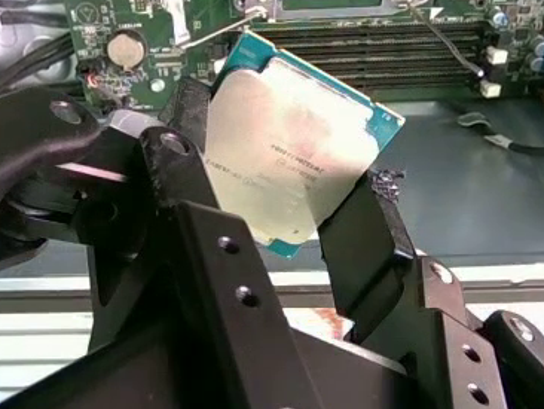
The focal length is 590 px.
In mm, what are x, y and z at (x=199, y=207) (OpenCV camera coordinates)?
(-11, 0, 93)

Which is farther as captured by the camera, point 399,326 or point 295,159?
point 295,159

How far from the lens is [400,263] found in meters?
0.12

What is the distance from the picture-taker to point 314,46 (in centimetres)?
32.5

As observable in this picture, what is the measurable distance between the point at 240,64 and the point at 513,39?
0.785 ft

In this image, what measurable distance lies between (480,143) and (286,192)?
0.671 feet

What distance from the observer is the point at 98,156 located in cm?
10.8

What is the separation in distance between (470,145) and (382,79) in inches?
2.40

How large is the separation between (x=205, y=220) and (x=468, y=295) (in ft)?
0.56

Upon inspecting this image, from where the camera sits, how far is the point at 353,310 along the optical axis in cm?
13.0

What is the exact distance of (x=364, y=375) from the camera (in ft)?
0.28

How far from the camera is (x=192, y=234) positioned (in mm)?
86

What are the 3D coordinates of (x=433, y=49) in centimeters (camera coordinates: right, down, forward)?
(8.9, -8.6, 32.7)

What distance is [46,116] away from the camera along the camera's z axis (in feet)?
0.32

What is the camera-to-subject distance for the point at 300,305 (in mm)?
232

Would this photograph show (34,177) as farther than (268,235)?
No

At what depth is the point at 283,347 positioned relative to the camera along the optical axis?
0.07 metres

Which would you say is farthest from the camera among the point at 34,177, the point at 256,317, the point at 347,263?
the point at 347,263

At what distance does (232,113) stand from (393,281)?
0.05 meters

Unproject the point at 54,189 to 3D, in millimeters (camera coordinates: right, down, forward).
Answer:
(-39, -3, 103)

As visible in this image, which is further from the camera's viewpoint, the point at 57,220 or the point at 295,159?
the point at 295,159

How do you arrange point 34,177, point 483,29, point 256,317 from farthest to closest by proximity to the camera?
point 483,29 > point 34,177 > point 256,317

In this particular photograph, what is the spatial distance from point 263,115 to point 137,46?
0.20 metres
